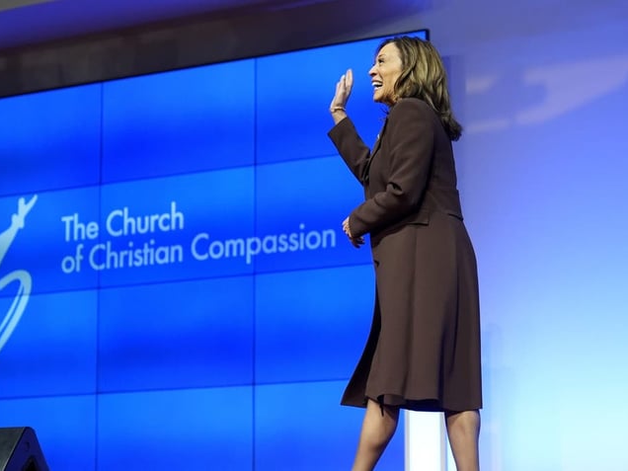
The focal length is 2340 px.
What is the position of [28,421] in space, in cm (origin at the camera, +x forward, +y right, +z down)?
(1078, -132, 86)

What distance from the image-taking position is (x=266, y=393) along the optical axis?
9858 mm

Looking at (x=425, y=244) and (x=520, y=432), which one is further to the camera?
(x=520, y=432)

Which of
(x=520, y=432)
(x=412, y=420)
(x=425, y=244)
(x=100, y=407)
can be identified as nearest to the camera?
(x=425, y=244)

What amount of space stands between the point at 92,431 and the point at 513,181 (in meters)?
2.45

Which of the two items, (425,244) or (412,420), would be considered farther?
(412,420)

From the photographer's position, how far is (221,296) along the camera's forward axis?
10.2m

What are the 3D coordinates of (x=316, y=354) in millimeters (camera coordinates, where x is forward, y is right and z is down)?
(9703, 10, 496)

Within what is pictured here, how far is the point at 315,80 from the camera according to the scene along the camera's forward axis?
33.0ft

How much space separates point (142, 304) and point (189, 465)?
89 centimetres

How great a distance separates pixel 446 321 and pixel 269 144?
431 cm

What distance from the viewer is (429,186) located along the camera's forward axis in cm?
618

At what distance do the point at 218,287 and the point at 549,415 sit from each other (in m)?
1.97

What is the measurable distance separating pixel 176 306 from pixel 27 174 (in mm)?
1355

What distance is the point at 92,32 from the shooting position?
11306 mm

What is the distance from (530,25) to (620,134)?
2.47 ft

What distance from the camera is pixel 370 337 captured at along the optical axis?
6220 mm

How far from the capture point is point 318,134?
392 inches

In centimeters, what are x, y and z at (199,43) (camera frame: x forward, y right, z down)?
(1094, -53, -90)

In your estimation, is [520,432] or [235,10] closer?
[520,432]

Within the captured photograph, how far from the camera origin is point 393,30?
1003cm

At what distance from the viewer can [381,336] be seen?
6044 millimetres

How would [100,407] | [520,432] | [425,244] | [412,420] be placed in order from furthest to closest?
[100,407]
[520,432]
[412,420]
[425,244]
